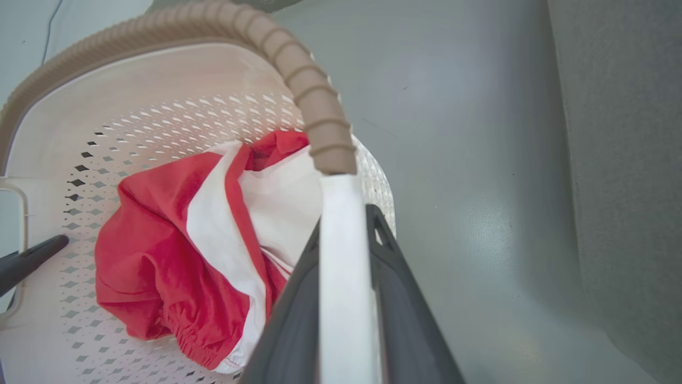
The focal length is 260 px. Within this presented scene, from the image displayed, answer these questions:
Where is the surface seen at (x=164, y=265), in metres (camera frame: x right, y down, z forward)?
(-0.138, 0.058, 0.202)

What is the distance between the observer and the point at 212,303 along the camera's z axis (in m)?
0.201

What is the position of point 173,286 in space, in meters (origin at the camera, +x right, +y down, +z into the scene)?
(-0.129, 0.073, 0.198)

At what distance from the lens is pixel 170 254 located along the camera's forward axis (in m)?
0.207

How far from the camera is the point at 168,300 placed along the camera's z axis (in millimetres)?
195

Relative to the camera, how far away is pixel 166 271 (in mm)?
201

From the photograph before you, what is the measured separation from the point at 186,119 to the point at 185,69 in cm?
5.6

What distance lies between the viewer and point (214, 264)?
0.186 metres

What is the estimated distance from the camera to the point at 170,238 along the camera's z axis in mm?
208

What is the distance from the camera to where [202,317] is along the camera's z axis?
0.636ft

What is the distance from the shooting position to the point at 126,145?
0.199m

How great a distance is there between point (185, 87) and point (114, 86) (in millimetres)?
40

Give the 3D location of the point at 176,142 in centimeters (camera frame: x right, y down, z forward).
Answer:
(-13.4, -4.1, 21.0)

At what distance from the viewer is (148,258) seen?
0.658 ft
